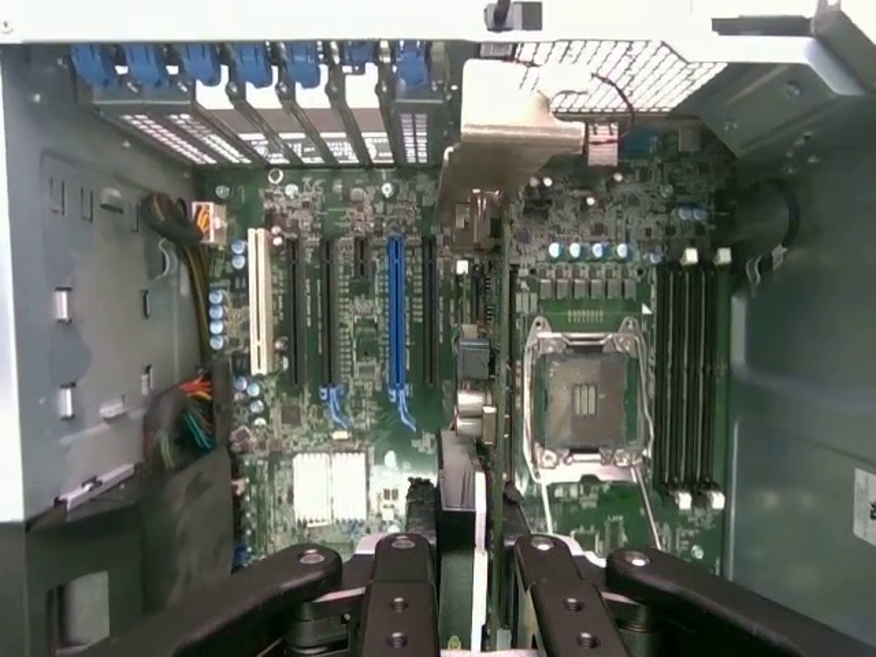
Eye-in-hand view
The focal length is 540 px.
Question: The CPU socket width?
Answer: 7.8 cm or so.

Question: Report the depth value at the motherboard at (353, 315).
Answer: 33.1 cm.

